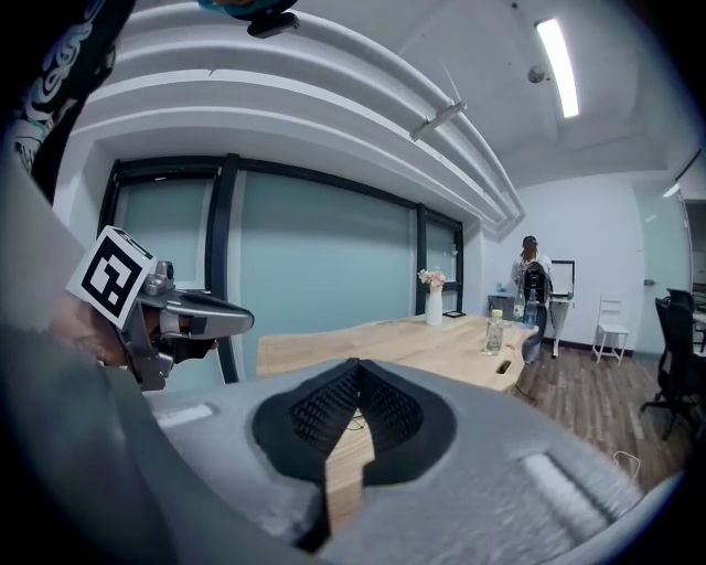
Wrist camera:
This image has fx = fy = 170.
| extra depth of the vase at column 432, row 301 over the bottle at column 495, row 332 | 17.0 inches. |
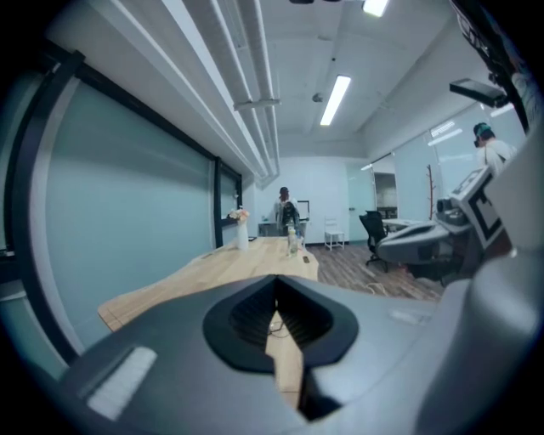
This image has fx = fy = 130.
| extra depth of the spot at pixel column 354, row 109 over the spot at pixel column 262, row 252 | 53.4 inches. |
